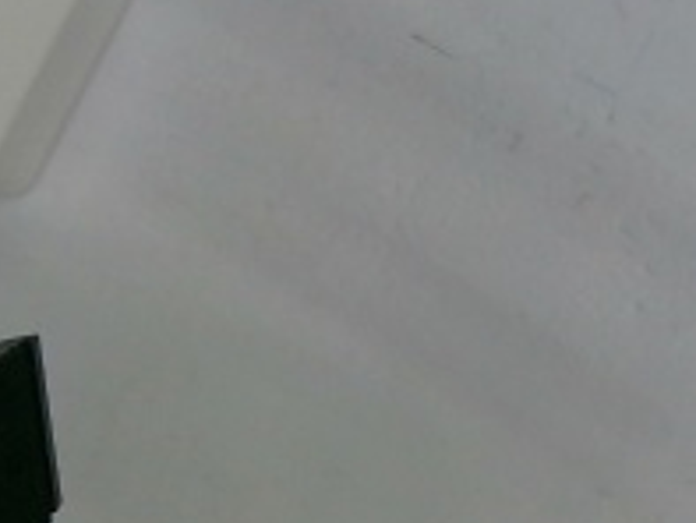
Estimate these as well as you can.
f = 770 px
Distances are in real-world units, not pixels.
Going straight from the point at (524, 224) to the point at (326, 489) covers 10.4cm.
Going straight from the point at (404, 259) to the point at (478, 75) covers 6.2cm.
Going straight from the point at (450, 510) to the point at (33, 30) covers 18.9cm.
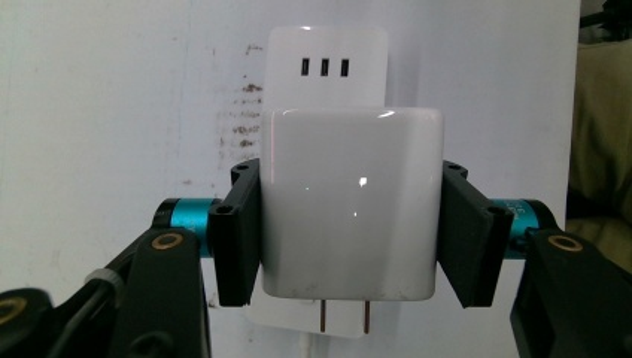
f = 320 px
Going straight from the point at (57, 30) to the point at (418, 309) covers 39.5cm.
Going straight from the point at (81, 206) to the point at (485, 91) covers 35.0cm.
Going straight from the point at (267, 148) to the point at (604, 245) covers 42.2cm.
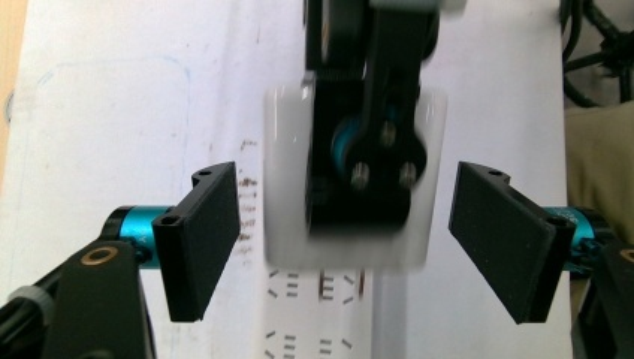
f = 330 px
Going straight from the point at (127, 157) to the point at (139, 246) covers 25.6cm.
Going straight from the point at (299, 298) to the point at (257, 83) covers 18.0cm.
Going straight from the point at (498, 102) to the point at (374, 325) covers 19.1cm.
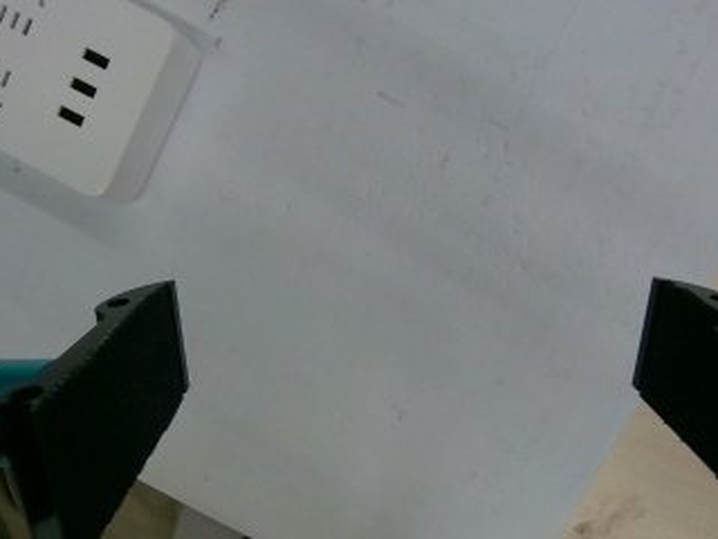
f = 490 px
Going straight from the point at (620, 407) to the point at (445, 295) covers 10.6cm.
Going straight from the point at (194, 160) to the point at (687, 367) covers 22.5cm.
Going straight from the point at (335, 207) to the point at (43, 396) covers 19.1cm.
